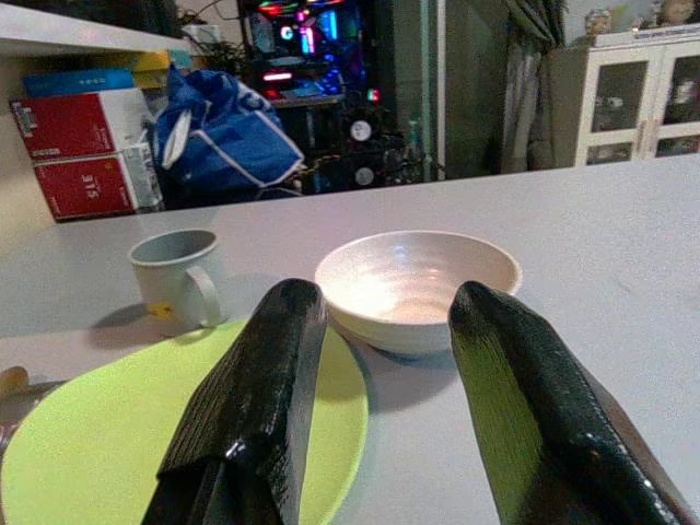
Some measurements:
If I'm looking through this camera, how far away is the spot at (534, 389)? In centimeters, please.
6.4 cm.

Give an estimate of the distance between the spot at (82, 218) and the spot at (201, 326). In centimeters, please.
55.9 cm.

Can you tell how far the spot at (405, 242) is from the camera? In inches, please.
16.1 in.

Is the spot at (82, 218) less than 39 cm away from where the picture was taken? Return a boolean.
False

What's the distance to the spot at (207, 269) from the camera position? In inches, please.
14.7 in.

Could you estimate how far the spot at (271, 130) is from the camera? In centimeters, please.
87.0 cm.

